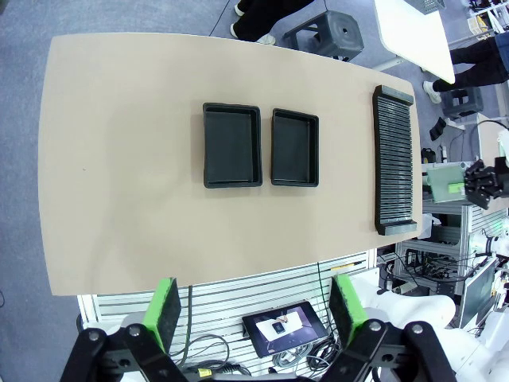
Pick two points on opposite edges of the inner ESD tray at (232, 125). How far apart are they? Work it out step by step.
Physical span ≈ 12.9 cm
Edge pixels: (205, 145), (260, 144)
Apparent span = √((260 - 205)² + (145 - 144)²) = 55 px
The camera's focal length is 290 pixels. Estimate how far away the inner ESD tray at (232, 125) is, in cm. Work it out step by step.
Distance from the camera = focal length × physical span / apparent span = 290 × 12.9 / 55 = 68.0 cm
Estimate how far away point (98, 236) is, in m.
0.55
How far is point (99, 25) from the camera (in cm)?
122.3
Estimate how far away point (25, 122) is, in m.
1.09
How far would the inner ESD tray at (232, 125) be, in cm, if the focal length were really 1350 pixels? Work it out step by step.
Distance from the camera = focal length × physical span / apparent span = 1350 × 12.9 / 55 = 316.6 cm
